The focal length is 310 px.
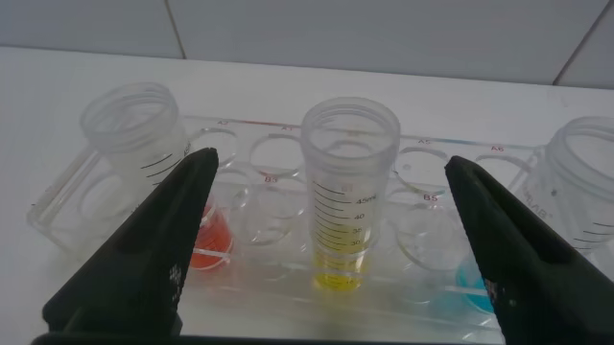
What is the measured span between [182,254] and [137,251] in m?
0.017

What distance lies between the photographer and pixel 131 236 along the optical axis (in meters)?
0.078

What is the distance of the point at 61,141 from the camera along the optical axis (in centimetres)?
27.4

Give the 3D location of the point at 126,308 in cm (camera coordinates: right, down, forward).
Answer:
(-3.7, 2.7, 6.4)

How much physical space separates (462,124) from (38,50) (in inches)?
19.48

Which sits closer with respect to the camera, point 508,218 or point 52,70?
point 508,218

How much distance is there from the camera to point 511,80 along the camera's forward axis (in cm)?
31.5

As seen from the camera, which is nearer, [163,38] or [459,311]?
[459,311]

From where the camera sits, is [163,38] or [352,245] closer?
[352,245]

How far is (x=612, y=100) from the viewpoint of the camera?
29.6 centimetres

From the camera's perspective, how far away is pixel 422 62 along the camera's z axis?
1.041 ft

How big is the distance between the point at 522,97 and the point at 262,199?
0.927 ft

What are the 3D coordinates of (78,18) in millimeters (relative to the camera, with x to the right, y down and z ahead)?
(-252, -175, 342)

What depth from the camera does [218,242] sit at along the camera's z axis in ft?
0.499

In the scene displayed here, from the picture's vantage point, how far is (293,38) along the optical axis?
1.053ft

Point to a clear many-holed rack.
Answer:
(287,287)

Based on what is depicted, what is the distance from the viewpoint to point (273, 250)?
17.6 cm

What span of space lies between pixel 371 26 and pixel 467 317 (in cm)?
25.8
